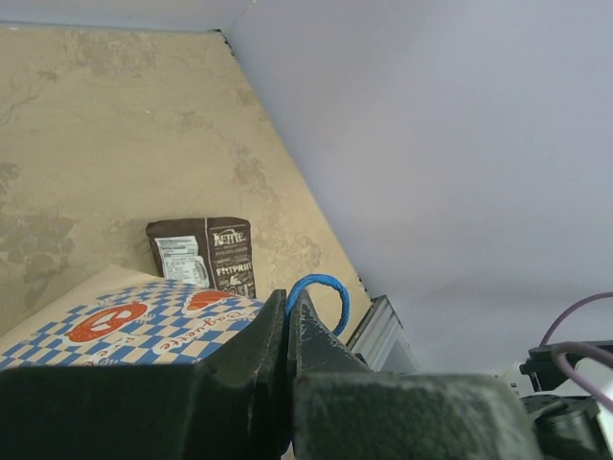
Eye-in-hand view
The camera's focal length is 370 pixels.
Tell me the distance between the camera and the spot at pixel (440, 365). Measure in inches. 36.2 inches
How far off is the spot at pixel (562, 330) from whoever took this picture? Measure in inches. 29.1 inches
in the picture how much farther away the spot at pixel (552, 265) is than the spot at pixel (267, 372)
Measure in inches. 25.0 inches
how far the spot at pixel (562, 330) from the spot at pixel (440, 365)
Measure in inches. 11.4 inches
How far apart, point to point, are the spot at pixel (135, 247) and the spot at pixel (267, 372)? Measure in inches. 19.7 inches
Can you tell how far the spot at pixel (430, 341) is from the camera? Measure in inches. 35.8 inches
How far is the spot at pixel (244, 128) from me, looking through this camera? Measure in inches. 30.1 inches
